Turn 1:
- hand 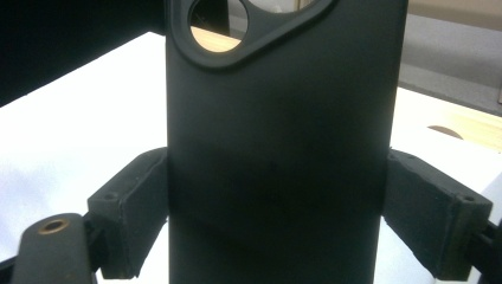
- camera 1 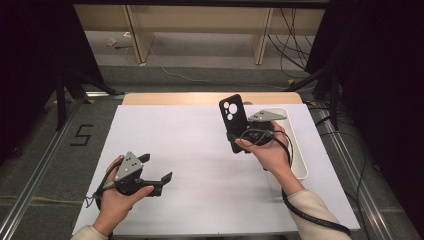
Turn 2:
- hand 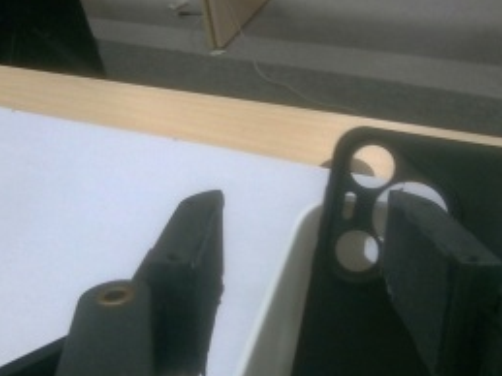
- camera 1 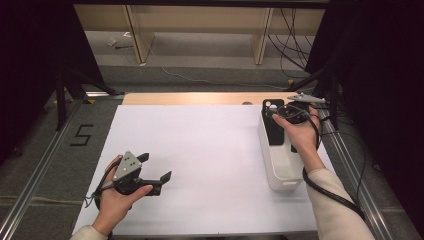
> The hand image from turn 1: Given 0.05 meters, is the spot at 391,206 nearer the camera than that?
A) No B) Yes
A
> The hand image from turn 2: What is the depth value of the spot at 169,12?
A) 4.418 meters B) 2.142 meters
B
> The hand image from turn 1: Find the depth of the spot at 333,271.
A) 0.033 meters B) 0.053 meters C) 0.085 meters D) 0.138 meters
C
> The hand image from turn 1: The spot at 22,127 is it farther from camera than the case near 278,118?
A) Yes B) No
A
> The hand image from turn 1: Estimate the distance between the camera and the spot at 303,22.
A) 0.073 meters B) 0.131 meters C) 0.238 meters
A
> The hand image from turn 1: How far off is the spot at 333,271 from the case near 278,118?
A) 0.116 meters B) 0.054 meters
B
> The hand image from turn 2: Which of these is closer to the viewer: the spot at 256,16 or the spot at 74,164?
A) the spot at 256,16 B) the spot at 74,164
B
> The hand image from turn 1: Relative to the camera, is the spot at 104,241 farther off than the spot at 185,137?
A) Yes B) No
B
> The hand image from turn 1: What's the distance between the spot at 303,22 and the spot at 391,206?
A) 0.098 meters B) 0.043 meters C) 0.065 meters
C
